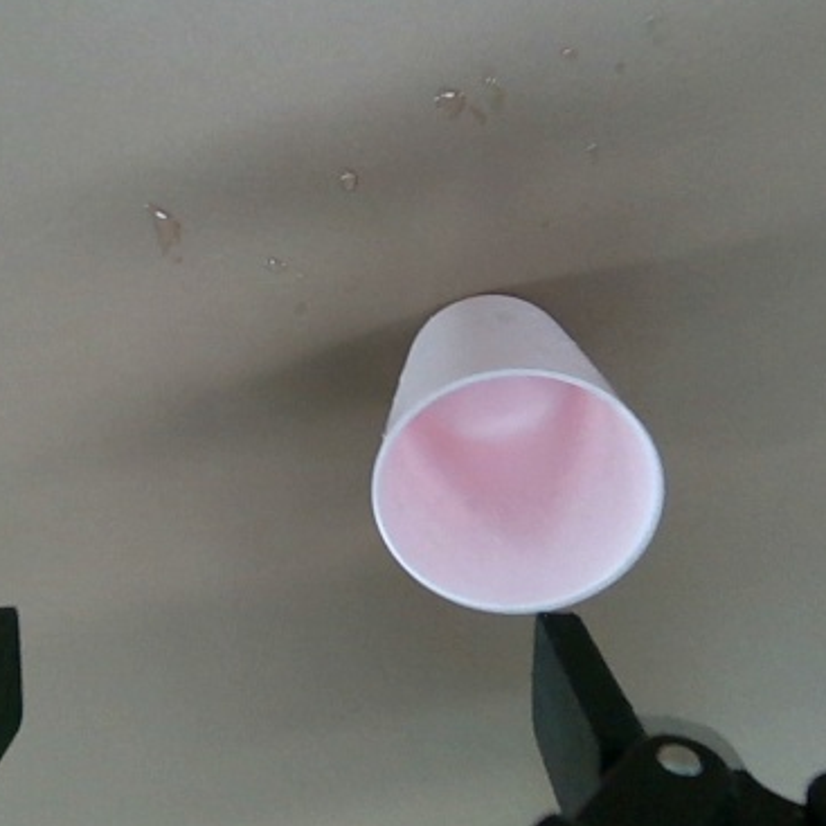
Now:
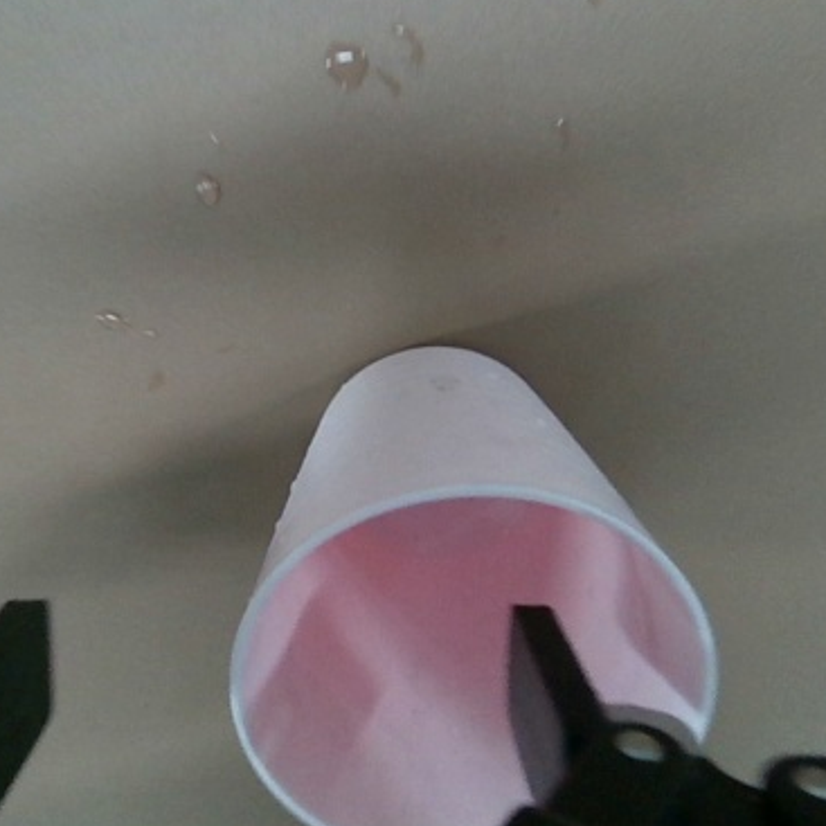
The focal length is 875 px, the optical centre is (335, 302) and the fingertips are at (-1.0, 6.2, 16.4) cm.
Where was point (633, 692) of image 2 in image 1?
[603, 506]
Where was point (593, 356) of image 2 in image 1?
[608, 309]
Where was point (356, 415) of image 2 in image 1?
[442, 333]
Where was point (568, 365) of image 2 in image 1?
[590, 314]
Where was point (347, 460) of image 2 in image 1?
[437, 358]
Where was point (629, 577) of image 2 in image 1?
[609, 433]
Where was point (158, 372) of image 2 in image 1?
[302, 302]
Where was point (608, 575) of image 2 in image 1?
[596, 431]
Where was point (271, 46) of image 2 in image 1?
[396, 84]
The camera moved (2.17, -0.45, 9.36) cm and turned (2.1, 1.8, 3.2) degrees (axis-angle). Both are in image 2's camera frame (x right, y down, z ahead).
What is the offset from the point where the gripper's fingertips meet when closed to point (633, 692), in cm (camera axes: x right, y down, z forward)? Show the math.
Same point in image 1: (603, 506)
Lens distortion: small
Without the rotation = (603, 506) rotated by (-2.1, -1.8, -3.2) degrees = (587, 523)
Parallax in y = 523 − 692 = -169 px
Pixels from centre = 523 − 302 = 221 px
Depth = (focal length × move down − pixels from centre × move ahead) / parallax = (875 × (-0.45) − 221 × 9.36) / (-169) = (-393.75 − 2068.56) / (-169) = -2462.31 / (-169) = 14.6 cm
Right of the camera = (x − centre x) × depth / focal length = (633 − 335) × 14.6 / 875 = 5.0 cm
Down from the camera = (y − centre y) × depth / focal length = (692 − 302) × 14.6 / 875 = 6.5 cm
From the fingertips = (right, down, depth) − fingertips = (5.0, 6.5, 14.6) − (-1.0, 6.2, 16.4) = (6.0, 0.3, -1.8) cm
Between the fingers? no
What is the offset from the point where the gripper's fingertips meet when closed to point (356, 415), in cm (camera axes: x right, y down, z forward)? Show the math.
Same point in image 1: (442, 333)
Lens distortion: small
Without the rotation = (442, 333) rotated by (-2.1, -1.8, -3.2) degrees = (417, 360)
Parallax in x = 417 − 356 = 61 px
Pixels from centre = 417 − 335 = 82 px
Depth = (focal length × move right − pixels from centre × move ahead) / parallax = (875 × 2.17 − 82 × 9.36) / 61 = (1898.75 − 767.52) / 61 = 1131.23 / 61 = 18.5 cm
Right of the camera = (x − centre x) × depth / focal length = (356 − 335) × 18.5 / 875 = 0.4 cm
Down from the camera = (y − centre y) × depth / focal length = (415 − 302) × 18.5 / 875 = 2.4 cm
From the fingertips = (right, down, depth) − fingertips = (0.4, 2.4, 18.5) − (-1.0, 6.2, 16.4) = (1.4, -3.8, 2.1) cm
Between the fingers? no
